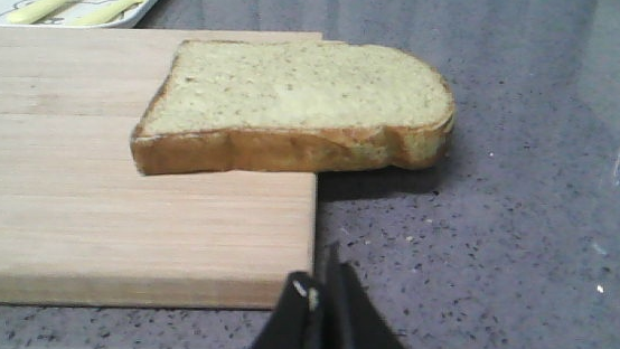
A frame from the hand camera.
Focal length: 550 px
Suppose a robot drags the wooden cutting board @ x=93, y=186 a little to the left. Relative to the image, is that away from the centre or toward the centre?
away from the centre
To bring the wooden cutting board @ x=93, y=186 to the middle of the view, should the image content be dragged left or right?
right
